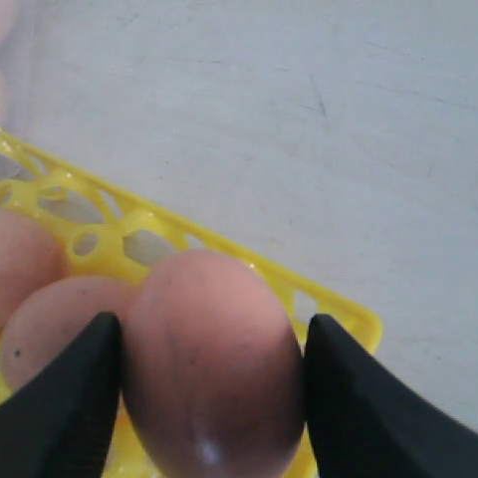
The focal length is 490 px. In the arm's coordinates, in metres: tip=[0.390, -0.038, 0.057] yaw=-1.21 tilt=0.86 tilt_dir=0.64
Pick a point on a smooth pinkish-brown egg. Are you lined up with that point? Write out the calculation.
Smooth pinkish-brown egg: pixel (209, 289)
Where the gripper would land if lowered straight down: (216, 349)
Error right in the image ≈ 0.004 m
Error up in the image ≈ 0.009 m
Image right, in the arm's axes = (cos(yaw), sin(yaw)) = (cos(-1.21), sin(-1.21)) = (0.353, -0.936)
Image up, in the arm's axes = (-sin(yaw), cos(yaw)) = (0.936, 0.353)
Move = error right * image right + error up * image up = 0.004 * (0.353, -0.936) + 0.009 * (0.936, 0.353) = (0.010, -0.001) m
New position = tip + move = (0.390, -0.038) + (0.010, -0.001) = (0.400, -0.039) m
Length of the move = sqrt(0.010^2 + (-0.001)^2) = 0.010 m
Lined up (within 0.02 m)? 0.010 < 0.02, so yes
